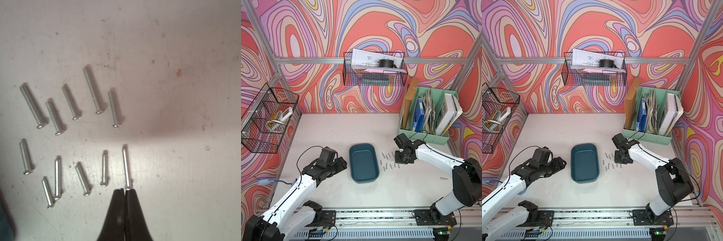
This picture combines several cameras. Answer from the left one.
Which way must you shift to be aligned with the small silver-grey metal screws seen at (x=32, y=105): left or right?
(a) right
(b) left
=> b
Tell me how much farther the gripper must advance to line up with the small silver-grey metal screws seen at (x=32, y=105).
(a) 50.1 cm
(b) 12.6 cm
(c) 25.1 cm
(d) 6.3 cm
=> d
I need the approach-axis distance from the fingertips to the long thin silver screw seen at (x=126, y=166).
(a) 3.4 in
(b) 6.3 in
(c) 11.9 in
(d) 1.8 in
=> d
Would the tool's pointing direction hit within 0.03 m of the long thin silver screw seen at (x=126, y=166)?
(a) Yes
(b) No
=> a
